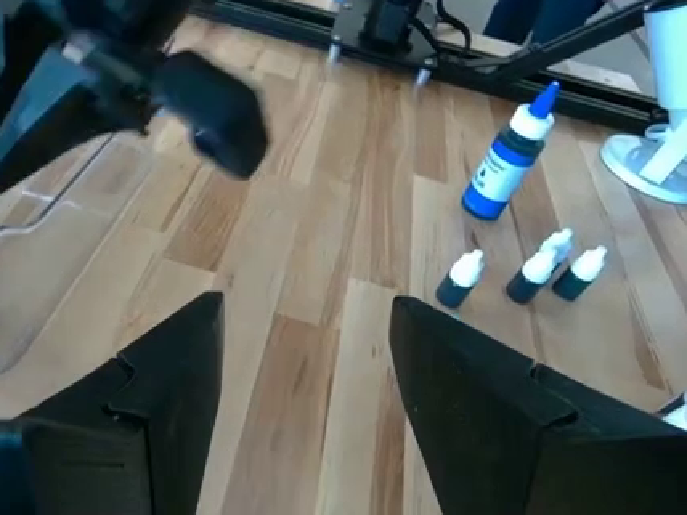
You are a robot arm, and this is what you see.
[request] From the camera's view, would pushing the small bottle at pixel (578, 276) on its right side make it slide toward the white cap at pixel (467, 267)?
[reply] Yes
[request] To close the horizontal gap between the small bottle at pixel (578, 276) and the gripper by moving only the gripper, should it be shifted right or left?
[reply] Right
